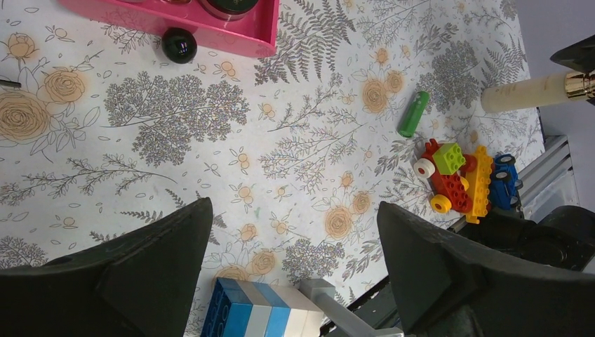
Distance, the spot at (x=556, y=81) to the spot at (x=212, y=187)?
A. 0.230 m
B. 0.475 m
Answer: B.
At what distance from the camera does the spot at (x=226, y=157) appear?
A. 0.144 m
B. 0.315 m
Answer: B.
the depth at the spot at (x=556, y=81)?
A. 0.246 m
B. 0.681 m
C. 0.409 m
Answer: C.
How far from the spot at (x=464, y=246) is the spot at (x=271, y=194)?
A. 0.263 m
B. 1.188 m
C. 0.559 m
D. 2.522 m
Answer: A.
